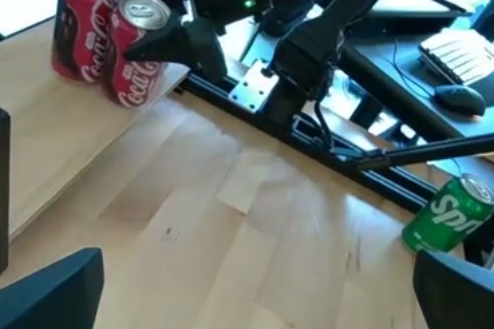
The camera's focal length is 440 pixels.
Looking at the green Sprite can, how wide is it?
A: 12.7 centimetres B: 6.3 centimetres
B

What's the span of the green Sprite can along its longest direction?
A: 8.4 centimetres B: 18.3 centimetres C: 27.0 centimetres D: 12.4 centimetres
D

